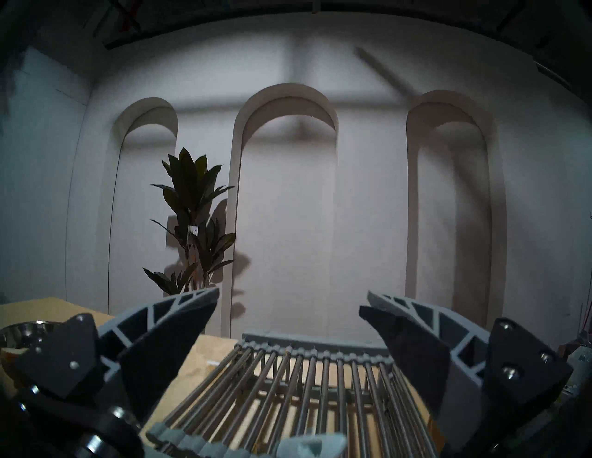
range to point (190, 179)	139.3 centimeters.
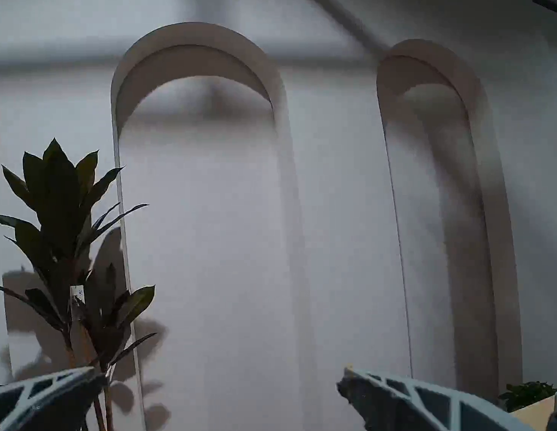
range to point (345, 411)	161.3 centimeters.
